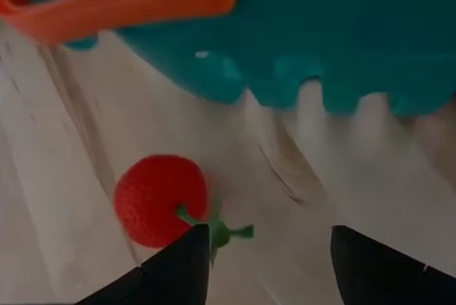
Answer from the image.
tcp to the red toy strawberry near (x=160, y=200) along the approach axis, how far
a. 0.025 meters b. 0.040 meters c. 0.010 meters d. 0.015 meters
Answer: a
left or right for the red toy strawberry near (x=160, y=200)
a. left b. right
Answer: a
